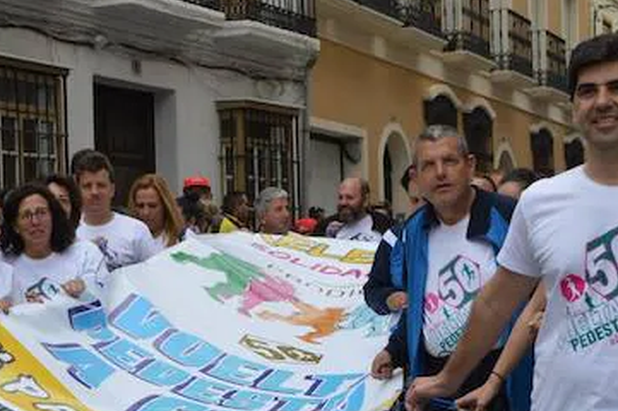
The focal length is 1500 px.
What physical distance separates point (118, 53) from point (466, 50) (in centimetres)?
1168

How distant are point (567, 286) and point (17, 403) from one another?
2328mm

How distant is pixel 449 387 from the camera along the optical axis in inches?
190

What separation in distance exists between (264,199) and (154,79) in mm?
6580

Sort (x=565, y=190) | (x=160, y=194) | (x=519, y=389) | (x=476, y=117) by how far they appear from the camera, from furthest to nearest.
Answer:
(x=476, y=117)
(x=160, y=194)
(x=519, y=389)
(x=565, y=190)

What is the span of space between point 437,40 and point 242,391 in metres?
20.3

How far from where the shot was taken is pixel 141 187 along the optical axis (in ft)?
29.7

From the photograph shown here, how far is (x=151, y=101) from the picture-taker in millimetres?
18426

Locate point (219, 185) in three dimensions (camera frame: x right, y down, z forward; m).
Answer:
(-1.14, -0.25, 19.39)

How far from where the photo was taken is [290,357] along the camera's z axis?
22.4ft

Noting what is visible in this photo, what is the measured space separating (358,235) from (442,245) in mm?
5318

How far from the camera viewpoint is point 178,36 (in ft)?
59.7

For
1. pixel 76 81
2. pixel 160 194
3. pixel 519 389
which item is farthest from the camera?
pixel 76 81

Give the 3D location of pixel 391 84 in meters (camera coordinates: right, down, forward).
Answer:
(1.33, -1.98, 25.40)

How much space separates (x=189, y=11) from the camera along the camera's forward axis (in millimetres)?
17364

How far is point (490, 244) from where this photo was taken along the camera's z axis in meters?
5.57

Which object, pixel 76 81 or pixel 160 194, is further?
pixel 76 81

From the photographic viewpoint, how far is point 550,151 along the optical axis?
35.3 m

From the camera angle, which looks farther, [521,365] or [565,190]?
[521,365]

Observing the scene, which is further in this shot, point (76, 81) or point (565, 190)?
point (76, 81)

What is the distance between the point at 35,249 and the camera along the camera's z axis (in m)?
6.97

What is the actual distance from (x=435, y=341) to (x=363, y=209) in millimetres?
5598

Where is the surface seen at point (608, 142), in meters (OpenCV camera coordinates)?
(0.78, -0.16, 4.08)
